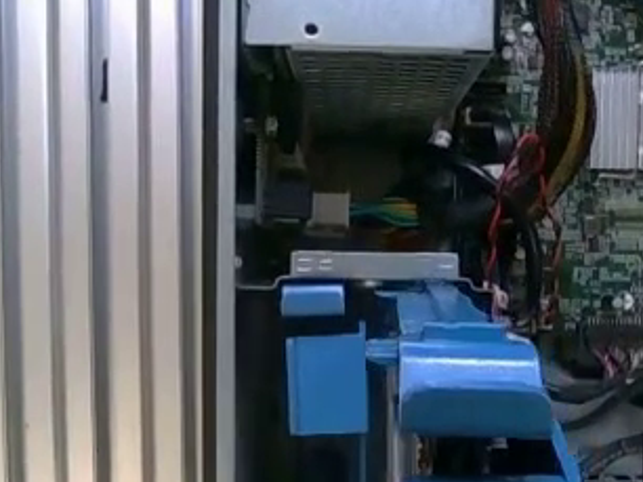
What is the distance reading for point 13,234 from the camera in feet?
1.236

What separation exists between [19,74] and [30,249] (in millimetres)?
76

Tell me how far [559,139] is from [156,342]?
0.195 m

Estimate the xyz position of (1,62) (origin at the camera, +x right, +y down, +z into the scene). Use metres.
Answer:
(-0.139, -0.077, 0.380)

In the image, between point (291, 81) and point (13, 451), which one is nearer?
point (291, 81)

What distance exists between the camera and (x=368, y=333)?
0.226 meters

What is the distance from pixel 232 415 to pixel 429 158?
140mm

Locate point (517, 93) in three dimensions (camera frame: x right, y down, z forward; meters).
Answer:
(0.083, -0.061, 0.350)

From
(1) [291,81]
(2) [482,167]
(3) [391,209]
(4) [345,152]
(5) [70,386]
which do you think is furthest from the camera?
(5) [70,386]

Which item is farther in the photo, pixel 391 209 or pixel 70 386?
pixel 70 386

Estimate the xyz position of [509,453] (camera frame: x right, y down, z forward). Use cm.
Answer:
(2.4, 2.7, 10.1)

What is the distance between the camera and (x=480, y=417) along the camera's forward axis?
95mm

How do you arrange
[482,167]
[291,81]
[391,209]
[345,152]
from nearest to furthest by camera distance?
[291,81] → [391,209] → [482,167] → [345,152]

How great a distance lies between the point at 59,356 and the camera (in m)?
0.375

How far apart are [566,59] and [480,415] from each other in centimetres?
21.5

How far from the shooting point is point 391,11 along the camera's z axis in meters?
0.210

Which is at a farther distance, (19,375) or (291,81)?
(19,375)

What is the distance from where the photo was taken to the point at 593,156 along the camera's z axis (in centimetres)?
34.5

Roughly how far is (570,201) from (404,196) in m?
0.079

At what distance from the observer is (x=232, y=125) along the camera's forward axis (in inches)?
8.12

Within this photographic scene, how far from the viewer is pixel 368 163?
13.78 inches

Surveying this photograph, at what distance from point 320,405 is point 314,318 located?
2.3cm

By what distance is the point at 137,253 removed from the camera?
0.376 metres
